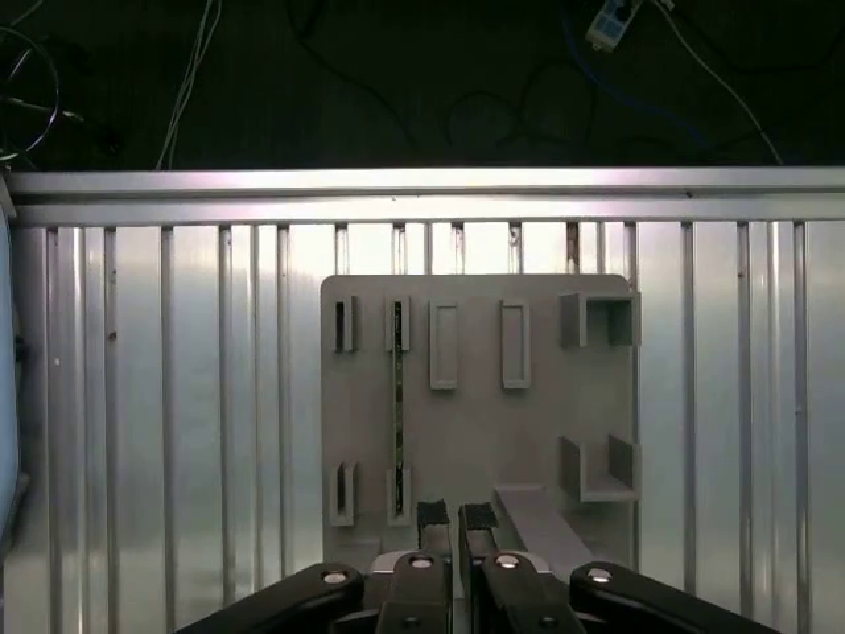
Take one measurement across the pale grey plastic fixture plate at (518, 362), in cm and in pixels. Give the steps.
Real span ≈ 20.8 cm
Edge pixels: (323, 421), (633, 419)
Apparent span = √((633 − 323)² + (421 − 419)²) = 310 px
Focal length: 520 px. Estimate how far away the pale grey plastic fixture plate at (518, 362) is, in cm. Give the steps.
Depth = focal length × real span / apparent span = 520 × 20.8 / 310 = 34.9 cm
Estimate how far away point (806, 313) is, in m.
0.36
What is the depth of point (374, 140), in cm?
117.4
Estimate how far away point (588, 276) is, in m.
0.35
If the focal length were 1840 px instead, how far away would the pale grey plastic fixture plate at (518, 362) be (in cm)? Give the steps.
Depth = focal length × real span / apparent span = 1840 × 20.8 / 310 = 123.5 cm
